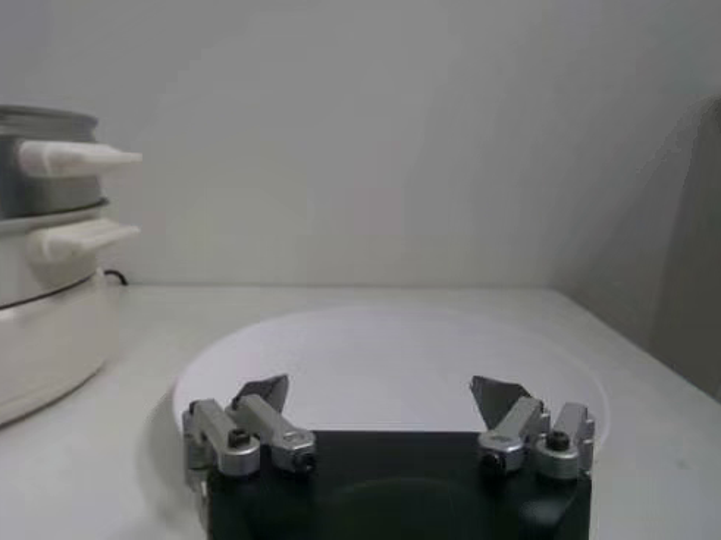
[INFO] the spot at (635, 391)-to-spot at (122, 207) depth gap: 271 millimetres
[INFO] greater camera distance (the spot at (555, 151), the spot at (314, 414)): the spot at (555, 151)
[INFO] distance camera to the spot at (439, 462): 150 millimetres
